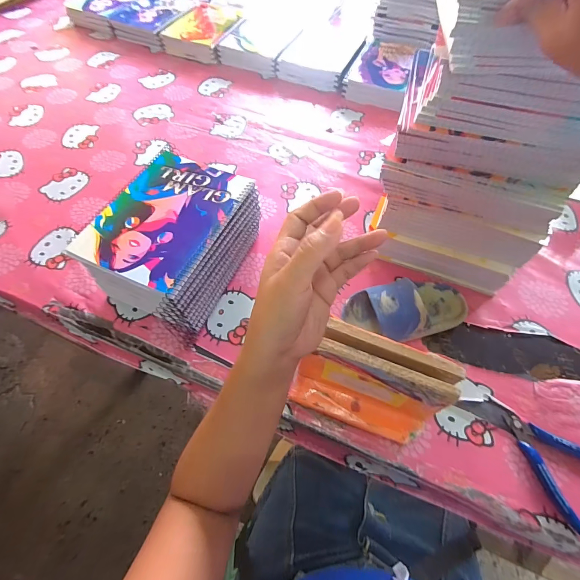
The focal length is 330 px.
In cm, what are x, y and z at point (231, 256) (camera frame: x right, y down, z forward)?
(-7.9, -4.5, 45.4)

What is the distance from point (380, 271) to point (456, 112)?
24.1 centimetres

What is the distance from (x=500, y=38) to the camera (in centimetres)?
25.7

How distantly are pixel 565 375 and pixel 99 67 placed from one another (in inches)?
44.66

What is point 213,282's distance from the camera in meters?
0.43

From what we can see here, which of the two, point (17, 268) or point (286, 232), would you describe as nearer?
point (286, 232)

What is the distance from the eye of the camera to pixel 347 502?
47.5 centimetres

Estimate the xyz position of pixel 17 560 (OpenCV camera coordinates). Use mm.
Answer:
(-1013, 1003, 1234)

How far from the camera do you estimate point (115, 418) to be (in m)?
1.21

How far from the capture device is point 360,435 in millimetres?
391

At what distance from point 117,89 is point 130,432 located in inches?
42.74

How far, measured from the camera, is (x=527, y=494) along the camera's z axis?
36.3 centimetres

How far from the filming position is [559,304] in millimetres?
487

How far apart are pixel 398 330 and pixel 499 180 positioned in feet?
0.68

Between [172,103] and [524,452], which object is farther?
[172,103]

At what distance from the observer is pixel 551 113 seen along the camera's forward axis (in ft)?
0.96

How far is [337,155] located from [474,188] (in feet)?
1.12

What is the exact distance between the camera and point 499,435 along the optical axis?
391mm

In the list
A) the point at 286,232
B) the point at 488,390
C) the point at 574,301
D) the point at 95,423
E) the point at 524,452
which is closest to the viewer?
the point at 286,232

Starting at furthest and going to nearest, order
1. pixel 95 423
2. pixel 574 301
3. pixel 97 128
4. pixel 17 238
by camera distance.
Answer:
pixel 95 423 > pixel 97 128 > pixel 17 238 > pixel 574 301

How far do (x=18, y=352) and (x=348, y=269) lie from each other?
5.253ft

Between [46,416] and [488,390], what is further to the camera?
[46,416]

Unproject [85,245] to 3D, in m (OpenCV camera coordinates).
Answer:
(-0.240, -0.052, 0.389)
